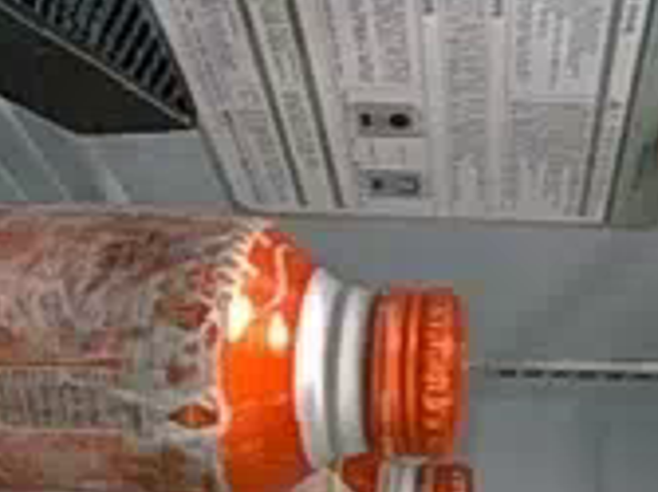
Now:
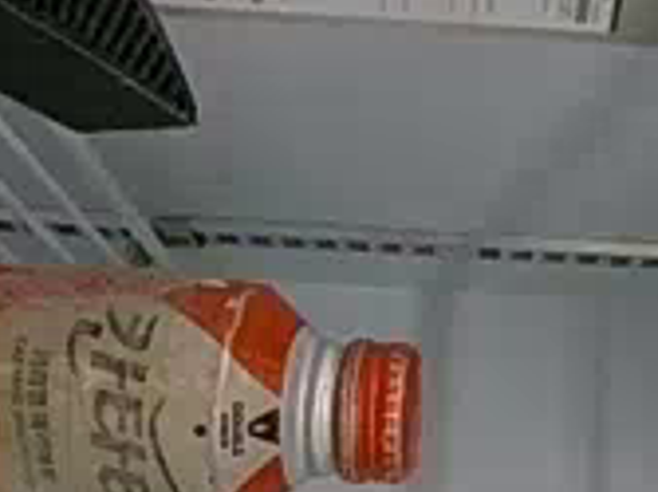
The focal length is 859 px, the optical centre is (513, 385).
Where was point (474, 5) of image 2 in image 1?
[502, 208]
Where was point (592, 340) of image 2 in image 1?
[594, 439]
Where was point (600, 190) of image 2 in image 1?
[598, 325]
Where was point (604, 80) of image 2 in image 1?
[600, 252]
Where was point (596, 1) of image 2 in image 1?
[594, 203]
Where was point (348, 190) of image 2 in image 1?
hidden
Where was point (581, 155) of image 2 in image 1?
[582, 300]
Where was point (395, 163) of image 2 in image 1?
hidden
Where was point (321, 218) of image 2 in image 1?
hidden
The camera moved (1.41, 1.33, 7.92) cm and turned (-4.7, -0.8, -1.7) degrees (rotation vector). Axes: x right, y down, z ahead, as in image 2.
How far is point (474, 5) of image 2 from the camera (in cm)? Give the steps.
Match in image 1: (502, 208)
Lens distortion: small
Corrected for the turn = (502, 208) rotated by (4.7, 0.8, 1.7) degrees = (520, 133)
Disparity in y = 133 - 5 = 128 px
Pixels from centre = 133 - 385 = -252 px
Depth = (focal length * move down - pixels from centre * move ahead) / disparity = (859 * 1.33 - (-252) * 7.92) / 128 = (1142.47 - (-1995.84)) / 128 = 3138.31 / 128 = 24.5 cm
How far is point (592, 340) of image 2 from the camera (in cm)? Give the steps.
Match in image 1: (594, 439)
Lens distortion: small
Corrected for the turn = (594, 439) rotated by (4.7, 0.8, 1.7) degrees = (605, 371)
Disparity in y = 371 - 340 = 31 px
Pixels from centre = 371 - 385 = -14 px
Depth = (focal length * move down - pixels from centre * move ahead) / disparity = (859 * 1.33 - (-14) * 7.92) / 31 = (1142.47 - (-110.88)) / 31 = 1253.35 / 31 = 40.4 cm
